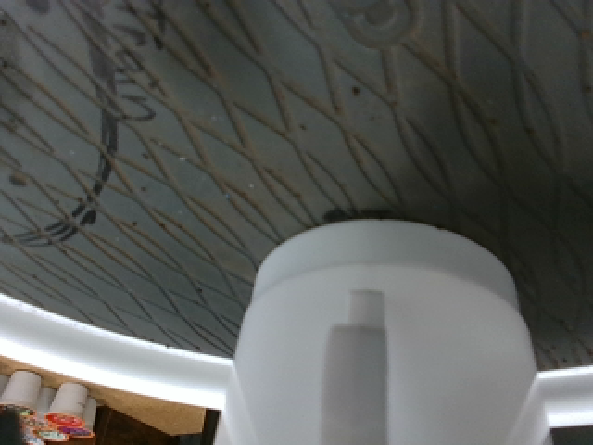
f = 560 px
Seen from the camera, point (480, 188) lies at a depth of 4.3 inches.
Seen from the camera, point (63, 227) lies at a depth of 5.2 inches.
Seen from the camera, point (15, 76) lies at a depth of 3.9 inches.
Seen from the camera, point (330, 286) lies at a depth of 4.5 inches.
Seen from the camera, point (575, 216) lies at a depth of 4.4 inches.
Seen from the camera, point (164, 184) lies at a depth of 4.6 inches.
